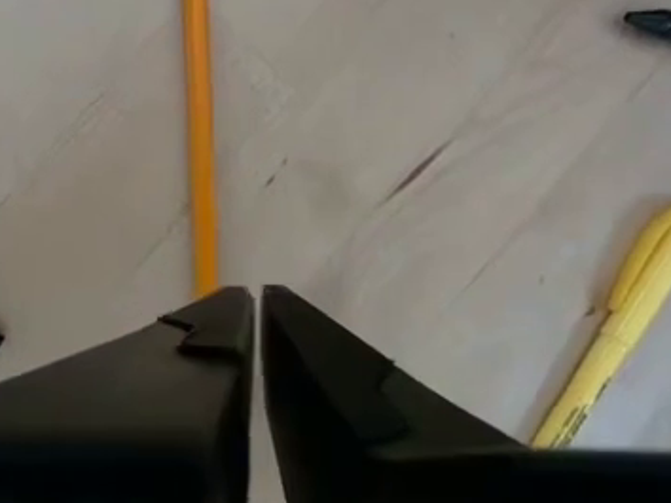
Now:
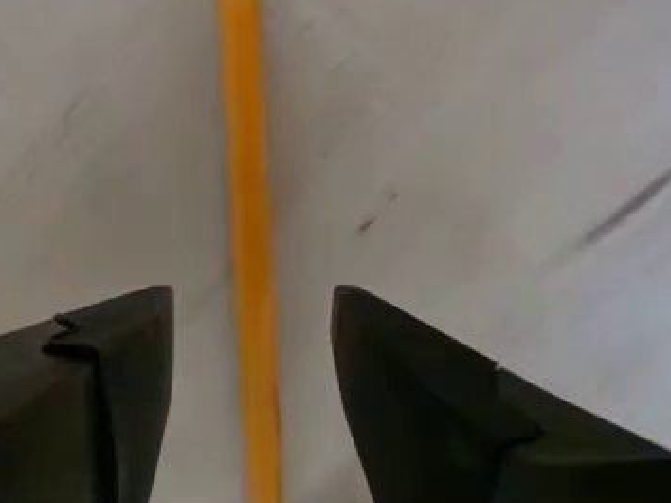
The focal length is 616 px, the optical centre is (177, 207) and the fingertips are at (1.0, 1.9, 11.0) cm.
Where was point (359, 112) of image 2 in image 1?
[266, 111]
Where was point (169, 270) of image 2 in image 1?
[145, 208]
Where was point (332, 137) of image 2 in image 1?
[250, 126]
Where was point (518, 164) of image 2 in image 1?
[357, 144]
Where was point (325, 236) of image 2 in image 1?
[245, 187]
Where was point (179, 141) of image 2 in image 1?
[157, 127]
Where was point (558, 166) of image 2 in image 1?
[379, 145]
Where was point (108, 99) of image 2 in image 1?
[115, 100]
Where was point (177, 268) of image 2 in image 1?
[150, 206]
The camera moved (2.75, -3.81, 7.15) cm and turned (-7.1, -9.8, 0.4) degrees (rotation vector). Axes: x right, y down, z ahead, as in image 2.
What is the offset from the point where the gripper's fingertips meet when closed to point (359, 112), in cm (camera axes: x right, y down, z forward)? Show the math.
Same point in image 1: (266, 111)
Lens distortion: small
Without the rotation = (266, 111) rotated by (7.1, 9.8, -0.4) degrees = (381, 24)
Disparity in y = 24 - 112 = -88 px
Pixels from centre = 24 - 207 = -183 px
Depth = (focal length * move down - pixels from centre * move ahead) / disparity = (616 * (-3.81) - (-183) * 7.15) / (-88) = (-2346.96 - (-1308.45)) / (-88) = -1038.51 / (-88) = 11.8 cm
Right of the camera = (x - centre x) * depth / focal length = (359 - 177) * 11.8 / 616 = 3.5 cm
Down from the camera = (y - centre y) * depth / focal length = (112 - 207) * 11.8 / 616 = -1.8 cm
Offset = (right, down, depth) - fingertips = (3.5, -1.8, 11.8) - (1.0, 1.9, 11.0) = (2.5, -3.7, 0.8) cm
Would closing now pinch that exact spot? no
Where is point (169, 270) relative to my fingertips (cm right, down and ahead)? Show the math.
Same point in image 1: (145, 208)
Lens distortion: small
Without the rotation = (145, 208) rotated by (7.1, 9.8, -0.4) degrees = (251, 131)
Disparity in y = 131 - 270 = -139 px
Pixels from centre = 131 - 207 = -76 px
Depth = (focal length * move down - pixels from centre * move ahead) / disparity = (616 * (-3.81) - (-76) * 7.15) / (-139) = (-2346.96 - (-543.4)) / (-139) = -1803.56 / (-139) = 13.0 cm
Right of the camera = (x - centre x) * depth / focal length = (169 - 177) * 13.0 / 616 = -0.2 cm
Down from the camera = (y - centre y) * depth / focal length = (270 - 207) * 13.0 / 616 = 1.3 cm
Offset = (right, down, depth) - fingertips = (-0.2, 1.3, 13.0) - (1.0, 1.9, 11.0) = (-1.2, -0.6, 2.0) cm
Would closing now pinch that exact spot? no
